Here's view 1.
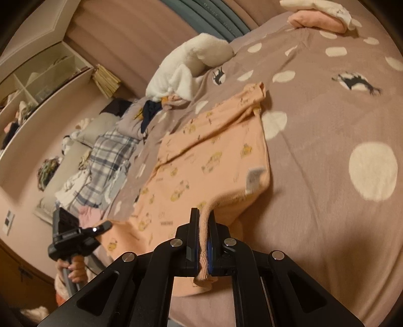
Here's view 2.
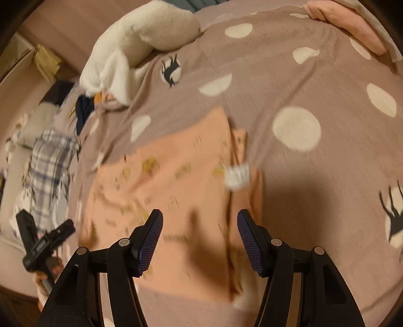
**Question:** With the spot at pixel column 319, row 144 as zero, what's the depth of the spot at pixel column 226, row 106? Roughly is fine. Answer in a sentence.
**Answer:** It's 8 centimetres farther away.

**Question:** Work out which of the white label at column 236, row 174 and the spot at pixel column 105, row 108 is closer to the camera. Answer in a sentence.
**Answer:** I'd say the white label at column 236, row 174.

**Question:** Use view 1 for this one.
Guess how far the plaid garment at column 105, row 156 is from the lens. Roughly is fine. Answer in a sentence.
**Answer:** Its depth is about 85 centimetres.

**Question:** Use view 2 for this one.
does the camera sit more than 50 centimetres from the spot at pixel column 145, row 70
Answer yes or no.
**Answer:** no

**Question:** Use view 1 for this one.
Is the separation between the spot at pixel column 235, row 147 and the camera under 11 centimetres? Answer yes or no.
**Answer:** no

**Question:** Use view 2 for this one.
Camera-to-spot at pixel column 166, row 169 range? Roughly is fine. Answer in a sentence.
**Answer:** I'd say 22 centimetres.

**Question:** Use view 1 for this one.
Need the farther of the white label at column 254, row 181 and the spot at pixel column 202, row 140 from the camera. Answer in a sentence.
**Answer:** It's the spot at pixel column 202, row 140.

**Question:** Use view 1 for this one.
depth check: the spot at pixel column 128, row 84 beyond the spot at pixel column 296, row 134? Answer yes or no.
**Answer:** yes

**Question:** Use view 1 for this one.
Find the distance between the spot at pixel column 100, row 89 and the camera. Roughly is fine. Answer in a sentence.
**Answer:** The depth is 134 centimetres.

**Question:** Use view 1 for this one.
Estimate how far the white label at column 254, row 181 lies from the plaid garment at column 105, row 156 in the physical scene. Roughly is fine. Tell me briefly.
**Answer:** ~97 centimetres

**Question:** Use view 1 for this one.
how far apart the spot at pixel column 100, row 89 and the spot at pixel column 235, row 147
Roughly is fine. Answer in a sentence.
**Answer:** I get 189 centimetres.

